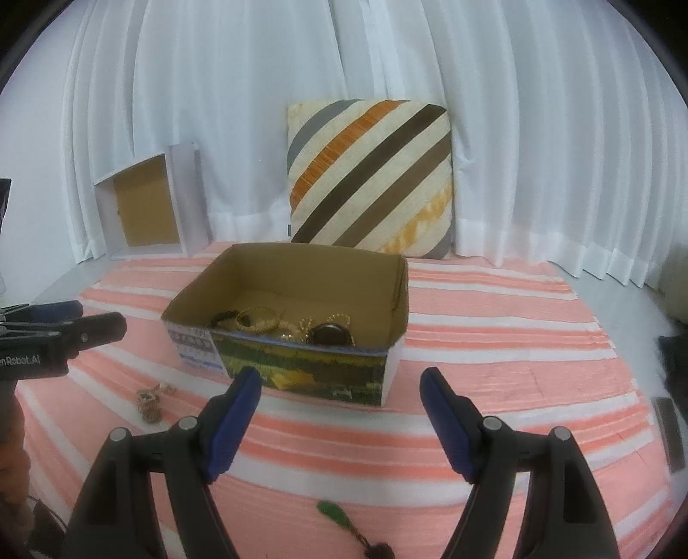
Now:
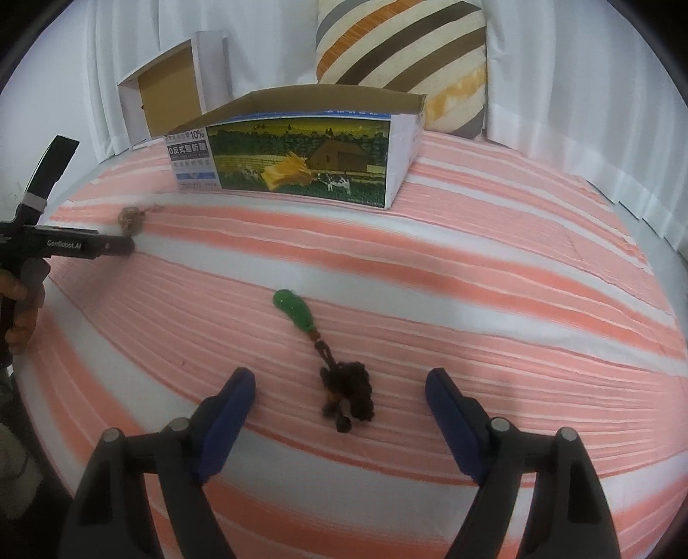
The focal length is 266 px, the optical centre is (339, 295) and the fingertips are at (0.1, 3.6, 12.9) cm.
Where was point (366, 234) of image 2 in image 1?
[373, 438]
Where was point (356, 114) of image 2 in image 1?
[357, 347]
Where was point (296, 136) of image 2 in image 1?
[303, 360]
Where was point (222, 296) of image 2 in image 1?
[275, 506]
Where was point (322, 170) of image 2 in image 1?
[328, 383]
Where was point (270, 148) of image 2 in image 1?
[278, 363]
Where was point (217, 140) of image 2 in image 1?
[223, 345]
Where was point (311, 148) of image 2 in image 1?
[318, 369]
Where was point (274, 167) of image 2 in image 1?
[283, 376]
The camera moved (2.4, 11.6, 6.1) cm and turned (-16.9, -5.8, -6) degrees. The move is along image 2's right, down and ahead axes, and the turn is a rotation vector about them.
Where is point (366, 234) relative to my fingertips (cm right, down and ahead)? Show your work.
Same point in image 1: (373, 438)
Lens distortion: too large to triangulate
Estimated depth ≈ 19.3 cm
Right of the camera ≈ 2.0 cm
Down from the camera ≈ -4.6 cm
From the fingertips = (right, down, depth) − fingertips = (2.0, -4.6, 19.3) − (0.1, 3.6, 12.9) = (1.9, -8.2, 6.4) cm
Between the fingers? no
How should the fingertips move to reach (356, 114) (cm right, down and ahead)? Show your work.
Same point in image 1: (357, 347)
Lens distortion: too large to triangulate
Estimated depth ≈ 16.0 cm
Right of the camera ≈ 1.2 cm
Down from the camera ≈ -13.3 cm
From the fingertips = (right, down, depth) − fingertips = (1.2, -13.3, 16.0) − (0.1, 3.6, 12.9) = (1.1, -16.9, 3.1) cm
Between the fingers? no
